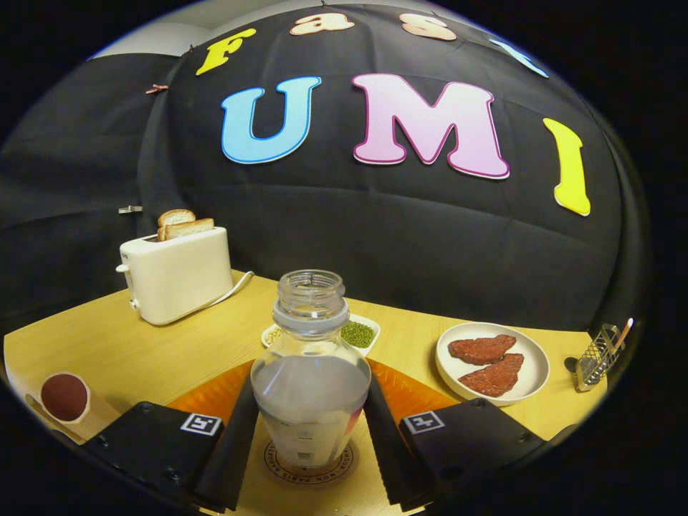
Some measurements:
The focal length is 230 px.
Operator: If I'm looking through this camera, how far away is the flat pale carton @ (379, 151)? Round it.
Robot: not in the image
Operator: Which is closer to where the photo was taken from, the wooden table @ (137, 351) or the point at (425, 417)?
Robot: the point at (425, 417)
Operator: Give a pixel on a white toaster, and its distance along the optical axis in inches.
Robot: (176, 276), 13 in
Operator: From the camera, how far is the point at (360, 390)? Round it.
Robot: around 4 in
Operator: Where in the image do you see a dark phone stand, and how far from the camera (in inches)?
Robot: no dark phone stand in this image
